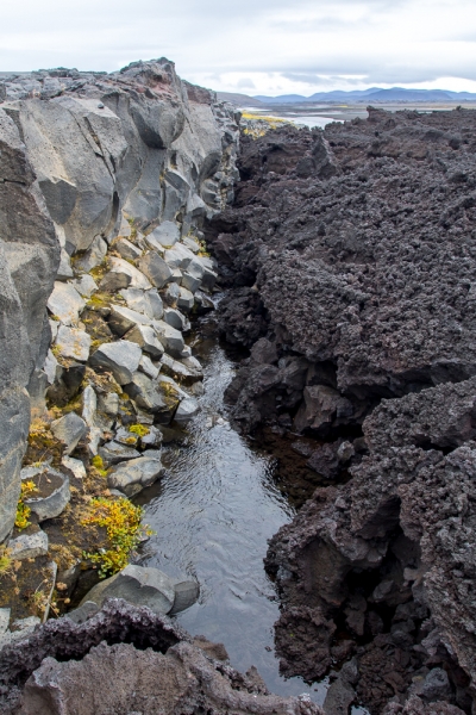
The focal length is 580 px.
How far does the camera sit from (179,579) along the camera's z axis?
452 inches

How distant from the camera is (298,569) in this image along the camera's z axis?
1115cm

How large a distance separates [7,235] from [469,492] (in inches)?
349

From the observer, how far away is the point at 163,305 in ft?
71.4

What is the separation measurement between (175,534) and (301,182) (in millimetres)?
21759

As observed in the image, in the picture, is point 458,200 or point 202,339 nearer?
point 458,200

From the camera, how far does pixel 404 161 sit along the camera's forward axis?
1042 inches

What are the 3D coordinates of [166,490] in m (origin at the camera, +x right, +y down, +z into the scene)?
(-1.74, 3.22, 14.16)

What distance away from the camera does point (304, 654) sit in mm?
9953

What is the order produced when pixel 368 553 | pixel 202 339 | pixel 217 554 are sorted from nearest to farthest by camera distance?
1. pixel 368 553
2. pixel 217 554
3. pixel 202 339

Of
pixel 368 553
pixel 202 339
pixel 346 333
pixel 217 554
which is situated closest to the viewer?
pixel 368 553

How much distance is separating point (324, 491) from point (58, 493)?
5724 millimetres

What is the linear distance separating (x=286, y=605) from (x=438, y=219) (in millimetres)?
12368

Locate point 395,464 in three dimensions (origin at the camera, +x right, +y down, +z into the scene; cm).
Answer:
(281, 190, 1043)

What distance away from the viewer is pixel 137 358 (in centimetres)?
1653

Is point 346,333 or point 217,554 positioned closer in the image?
point 217,554

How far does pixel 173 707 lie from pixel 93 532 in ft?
18.7

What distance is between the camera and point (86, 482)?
1289 centimetres

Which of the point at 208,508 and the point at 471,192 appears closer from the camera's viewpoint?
the point at 208,508

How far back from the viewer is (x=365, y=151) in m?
30.4

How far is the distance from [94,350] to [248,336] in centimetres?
755

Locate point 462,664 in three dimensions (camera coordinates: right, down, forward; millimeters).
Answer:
(2849, 3891, 7422)

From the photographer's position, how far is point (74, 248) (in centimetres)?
1816
